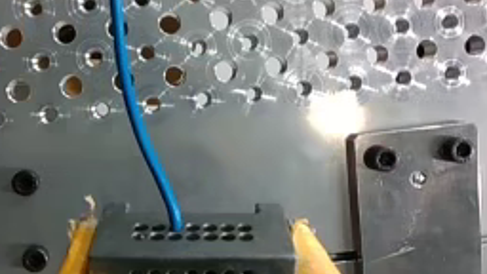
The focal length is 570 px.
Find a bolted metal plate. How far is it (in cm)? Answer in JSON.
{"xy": [419, 238], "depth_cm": 23.4}
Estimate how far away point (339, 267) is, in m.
0.238
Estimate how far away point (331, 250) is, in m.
0.237
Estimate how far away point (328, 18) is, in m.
0.224
